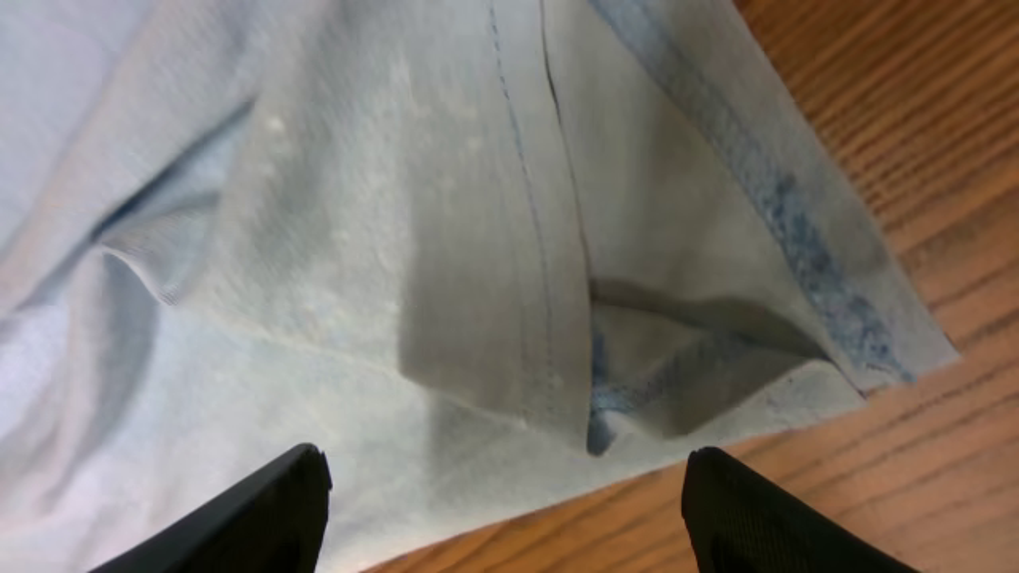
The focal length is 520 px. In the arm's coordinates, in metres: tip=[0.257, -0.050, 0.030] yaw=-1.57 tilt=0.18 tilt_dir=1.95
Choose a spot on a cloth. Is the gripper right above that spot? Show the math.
Cloth: pixel (454, 237)
Where the gripper would land: (529, 362)
Error right in the picture ~ -0.019 m
Error up in the picture ~ 0.029 m
Picture right, in the arm's axes = (cos(yaw), sin(yaw)) = (cos(-1.57), sin(-1.57)) = (0.001, -1.000)
Picture up, in the arm's axes = (-sin(yaw), cos(yaw)) = (1.000, 0.001)
Move = error right * picture right + error up * picture up = -0.019 * (0.001, -1.000) + 0.029 * (1.000, 0.001) = (0.029, 0.019) m
New position = tip + move = (0.257, -0.050) + (0.029, 0.019) = (0.286, -0.031) m
Distance to move = sqrt(0.029**2 + 0.019**2) = 0.035 m
Lined up (within 0.02 m)? 0.035 >= 0.02, so no
